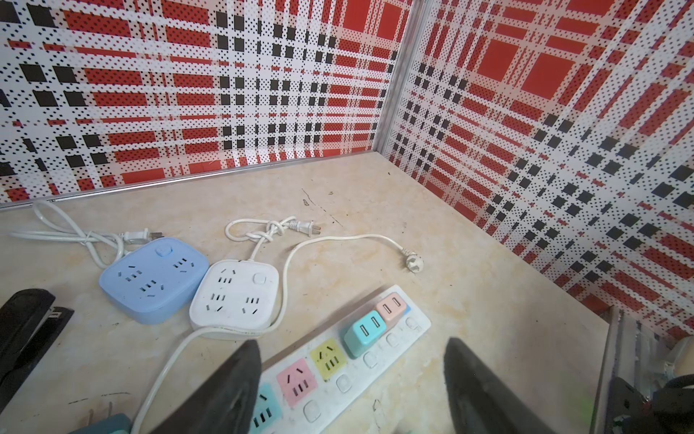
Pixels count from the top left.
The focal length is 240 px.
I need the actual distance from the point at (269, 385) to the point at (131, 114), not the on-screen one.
about 49.7 cm

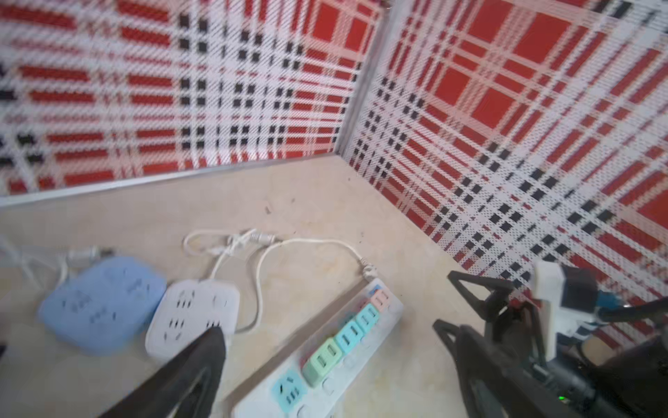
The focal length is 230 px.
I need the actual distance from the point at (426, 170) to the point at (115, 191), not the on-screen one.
about 74.2 cm

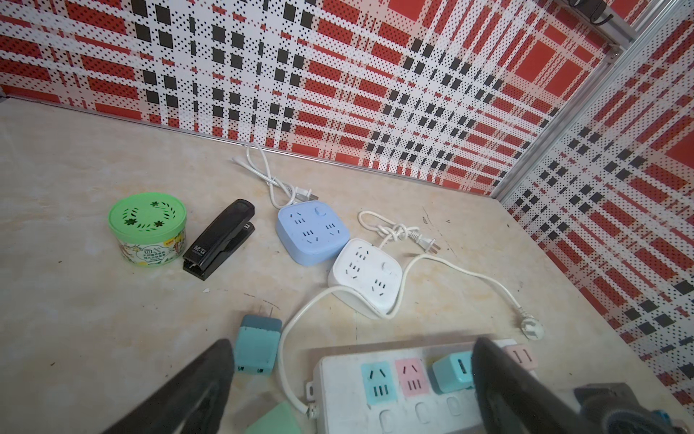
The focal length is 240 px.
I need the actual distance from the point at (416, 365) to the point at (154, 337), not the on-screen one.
about 27.5 cm

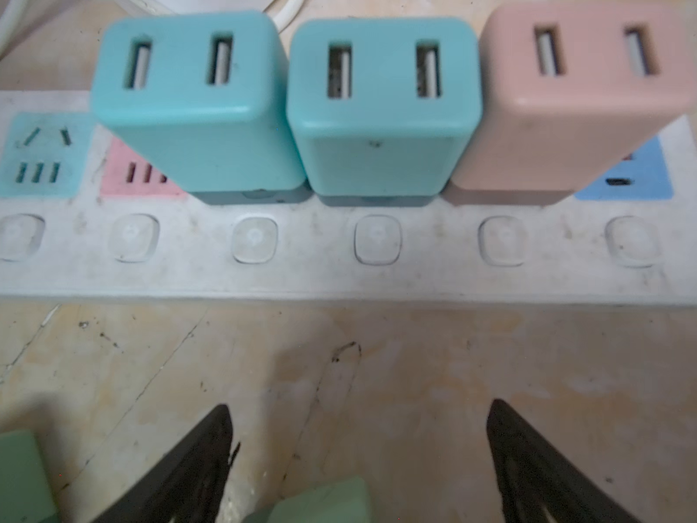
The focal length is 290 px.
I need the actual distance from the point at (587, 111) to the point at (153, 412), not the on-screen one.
about 16.3 cm

